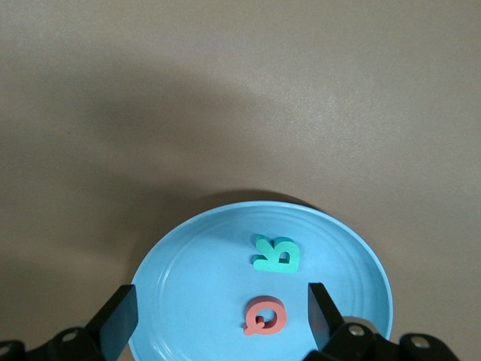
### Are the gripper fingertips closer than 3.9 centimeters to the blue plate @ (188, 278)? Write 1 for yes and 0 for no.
0

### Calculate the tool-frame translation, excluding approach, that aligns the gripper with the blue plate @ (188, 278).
3.0 centimeters left, then 2.1 centimeters down

